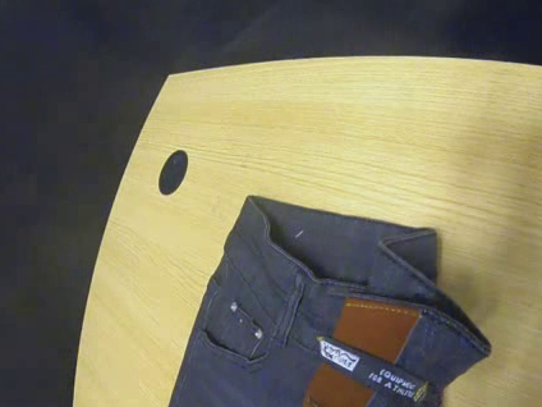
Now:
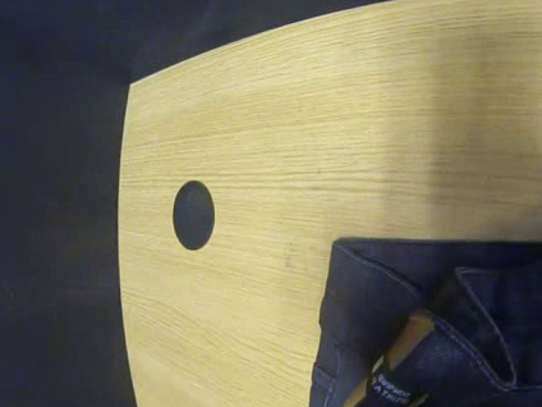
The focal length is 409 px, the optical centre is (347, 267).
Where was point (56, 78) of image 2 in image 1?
[120, 53]
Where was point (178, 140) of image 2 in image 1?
[188, 122]
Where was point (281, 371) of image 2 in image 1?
[187, 284]
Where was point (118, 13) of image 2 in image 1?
[179, 17]
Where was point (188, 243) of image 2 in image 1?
[163, 190]
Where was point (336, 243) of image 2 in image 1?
[244, 200]
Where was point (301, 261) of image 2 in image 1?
[223, 210]
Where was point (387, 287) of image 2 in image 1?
[258, 228]
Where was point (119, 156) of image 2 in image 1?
[144, 122]
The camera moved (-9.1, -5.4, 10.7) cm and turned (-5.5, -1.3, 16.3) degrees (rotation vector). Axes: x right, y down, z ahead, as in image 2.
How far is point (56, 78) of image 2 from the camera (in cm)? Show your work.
In image 1: (120, 53)
Lens distortion: too large to triangulate
Depth by eye ≈ 26.8 cm
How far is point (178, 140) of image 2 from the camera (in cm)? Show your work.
In image 1: (188, 122)
Lens distortion: too large to triangulate
Depth by eye ≈ 30.0 cm
